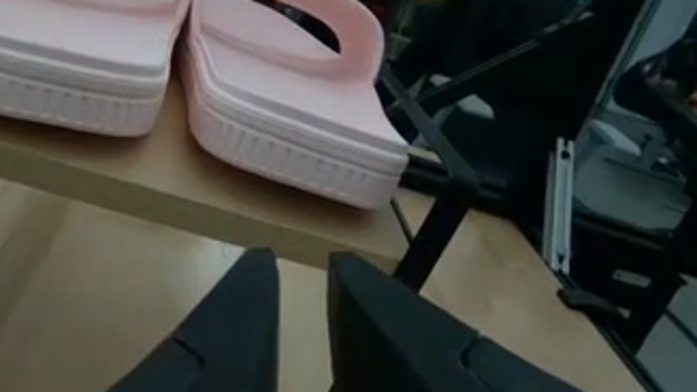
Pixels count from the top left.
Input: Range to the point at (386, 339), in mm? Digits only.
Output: 79
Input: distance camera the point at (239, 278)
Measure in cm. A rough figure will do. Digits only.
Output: 9
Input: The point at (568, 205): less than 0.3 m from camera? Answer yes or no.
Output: no
